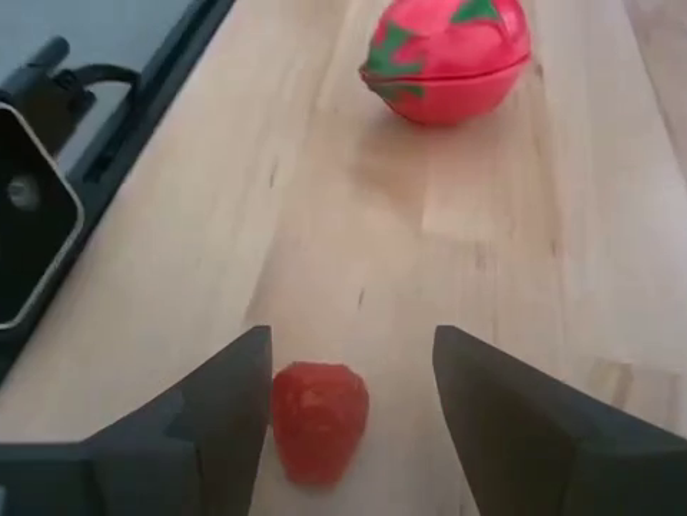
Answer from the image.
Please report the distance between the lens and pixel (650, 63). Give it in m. 0.218 m
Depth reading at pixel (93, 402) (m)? 0.113 m
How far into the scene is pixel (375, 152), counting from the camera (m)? 0.173 m
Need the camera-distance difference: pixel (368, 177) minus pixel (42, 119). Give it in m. 0.042 m
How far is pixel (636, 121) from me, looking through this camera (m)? 0.193 m
